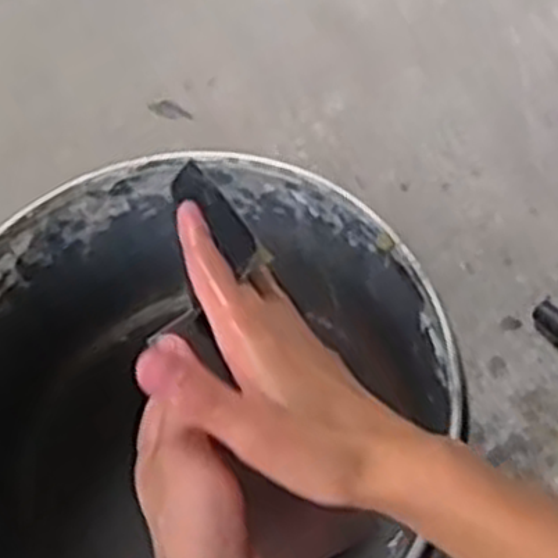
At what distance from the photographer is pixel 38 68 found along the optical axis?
1.037 m

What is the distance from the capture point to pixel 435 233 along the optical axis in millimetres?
949

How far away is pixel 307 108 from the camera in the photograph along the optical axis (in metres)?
1.013

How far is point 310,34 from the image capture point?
3.444ft

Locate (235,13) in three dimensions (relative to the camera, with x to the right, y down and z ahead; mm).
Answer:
(-46, -285, 1063)

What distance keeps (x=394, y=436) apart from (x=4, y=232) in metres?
0.279

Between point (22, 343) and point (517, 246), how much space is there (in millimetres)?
477

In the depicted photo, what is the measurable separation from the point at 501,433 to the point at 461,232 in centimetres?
19.7

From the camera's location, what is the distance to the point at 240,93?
3.367ft

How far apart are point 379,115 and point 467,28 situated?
14.1 centimetres

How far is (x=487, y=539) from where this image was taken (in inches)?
16.08

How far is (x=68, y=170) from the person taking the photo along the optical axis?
0.991 meters

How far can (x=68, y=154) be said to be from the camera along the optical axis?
99.5 centimetres

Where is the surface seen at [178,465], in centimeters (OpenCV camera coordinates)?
(-4.1, 7.6, 40.8)

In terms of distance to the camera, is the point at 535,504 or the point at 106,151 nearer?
the point at 535,504

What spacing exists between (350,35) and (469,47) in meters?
0.126

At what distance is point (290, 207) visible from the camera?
2.047ft

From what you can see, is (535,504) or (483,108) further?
(483,108)

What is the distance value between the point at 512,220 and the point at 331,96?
22.5 cm

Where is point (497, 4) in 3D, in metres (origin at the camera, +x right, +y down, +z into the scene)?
(0.232, -0.291, 1.043)
